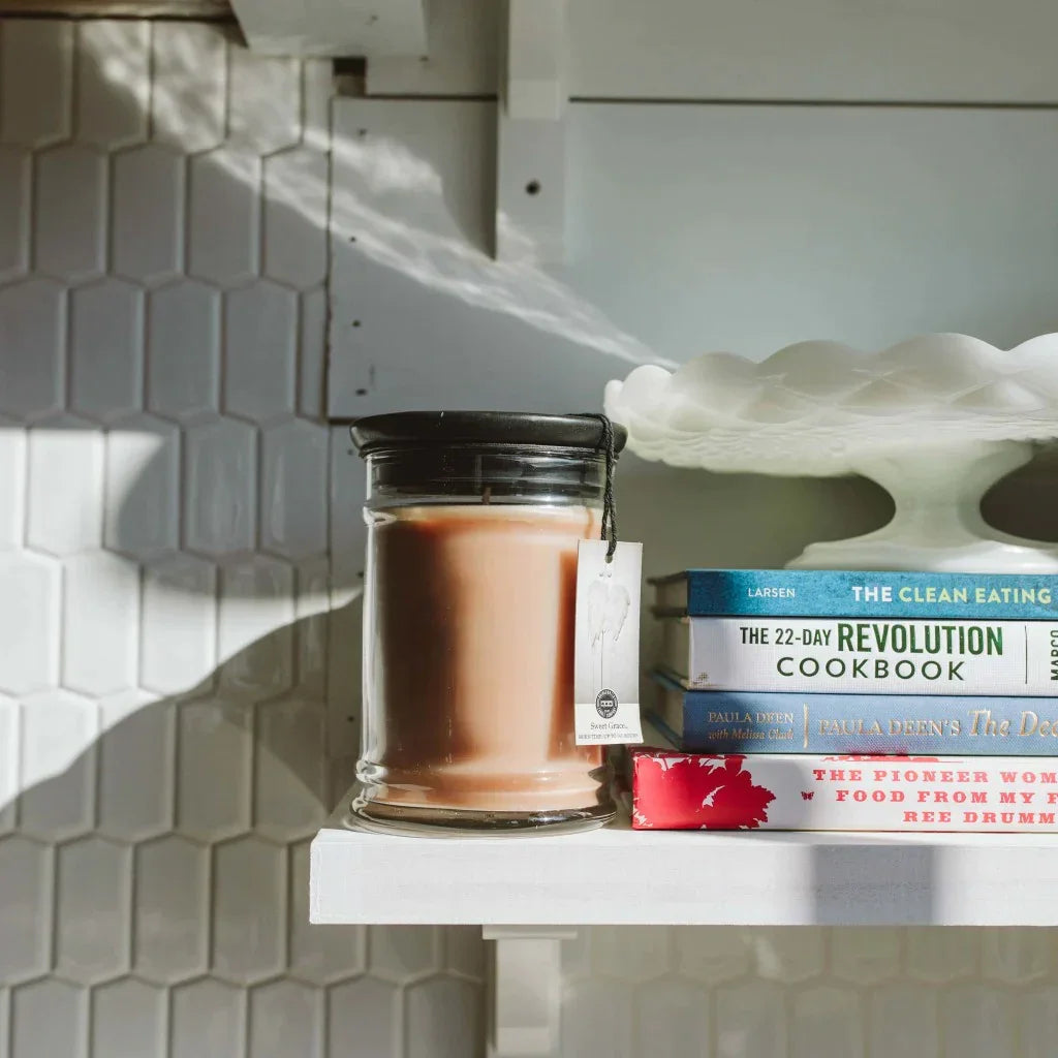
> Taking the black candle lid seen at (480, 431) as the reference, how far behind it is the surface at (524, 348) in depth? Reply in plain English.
The depth offset of the surface at (524, 348) relative to the black candle lid seen at (480, 431) is 198 millimetres.
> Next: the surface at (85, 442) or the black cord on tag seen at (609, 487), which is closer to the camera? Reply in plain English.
In the depth comparison of the surface at (85, 442) and the black cord on tag seen at (609, 487), the closer one is the black cord on tag seen at (609, 487).
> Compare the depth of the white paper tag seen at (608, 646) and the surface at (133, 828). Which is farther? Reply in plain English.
In this photo, of the white paper tag seen at (608, 646) and the surface at (133, 828), the more distant one is the surface at (133, 828).
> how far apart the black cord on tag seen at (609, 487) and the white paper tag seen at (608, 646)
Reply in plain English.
From the black cord on tag seen at (609, 487) to the white paper tag seen at (608, 646) it is 58 millimetres.
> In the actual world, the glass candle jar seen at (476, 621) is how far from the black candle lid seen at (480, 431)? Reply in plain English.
The actual distance between the glass candle jar seen at (476, 621) and the black candle lid seen at (480, 431) is close to 68 millimetres.
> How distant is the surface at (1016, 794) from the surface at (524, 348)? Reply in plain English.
The surface at (1016, 794) lies at a distance from the surface at (524, 348) of about 316 millimetres.
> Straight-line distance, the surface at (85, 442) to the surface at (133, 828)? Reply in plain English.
The distance separating the surface at (85, 442) and the surface at (133, 828) is roughly 182 millimetres.
